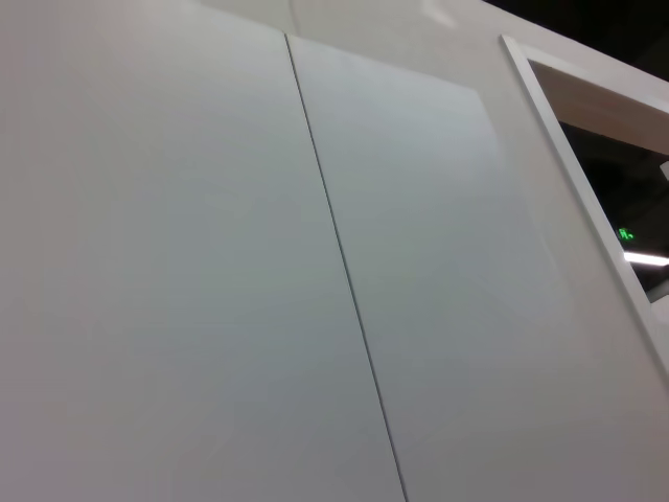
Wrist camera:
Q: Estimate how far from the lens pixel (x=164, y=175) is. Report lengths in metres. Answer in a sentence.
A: The distance from the camera to pixel (x=164, y=175) is 0.663 m.
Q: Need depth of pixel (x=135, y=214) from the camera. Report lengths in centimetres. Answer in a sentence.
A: Pixel (x=135, y=214) has a depth from the camera of 61.8 cm.
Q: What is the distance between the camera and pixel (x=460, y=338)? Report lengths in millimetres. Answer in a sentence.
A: Pixel (x=460, y=338) lies at roughly 800 mm from the camera.
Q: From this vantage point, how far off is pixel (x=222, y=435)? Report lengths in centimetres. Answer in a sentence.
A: Relative to the camera, pixel (x=222, y=435) sits at a depth of 55.2 cm.
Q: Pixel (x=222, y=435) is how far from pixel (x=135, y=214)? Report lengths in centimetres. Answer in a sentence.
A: From pixel (x=135, y=214) to pixel (x=222, y=435) it is 22.8 cm.
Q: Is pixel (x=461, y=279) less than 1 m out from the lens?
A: yes
